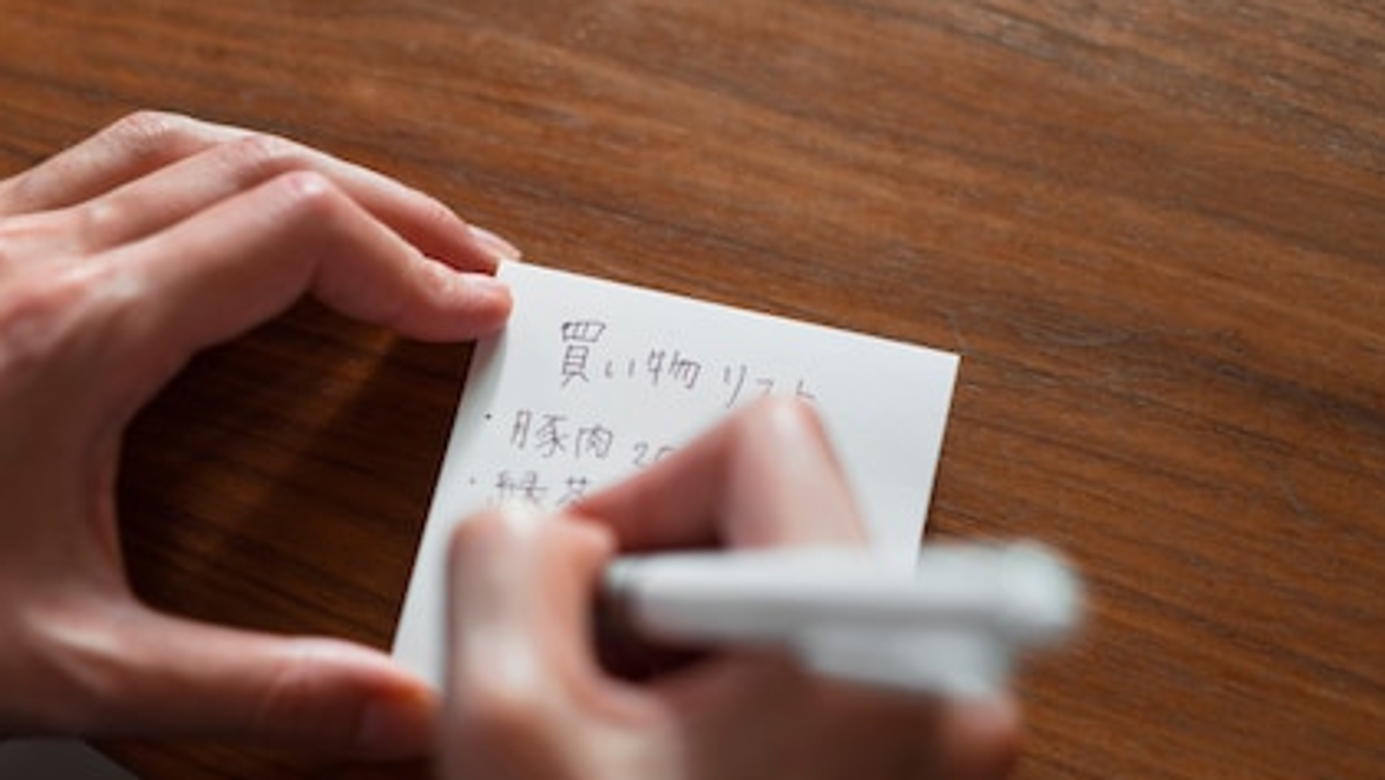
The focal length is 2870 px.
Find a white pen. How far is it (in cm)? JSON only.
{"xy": [856, 607], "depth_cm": 42.6}
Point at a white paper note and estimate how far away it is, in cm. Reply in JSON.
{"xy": [662, 396], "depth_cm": 53.4}
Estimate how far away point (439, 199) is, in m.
0.558
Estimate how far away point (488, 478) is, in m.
0.533
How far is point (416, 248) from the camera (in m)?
0.542
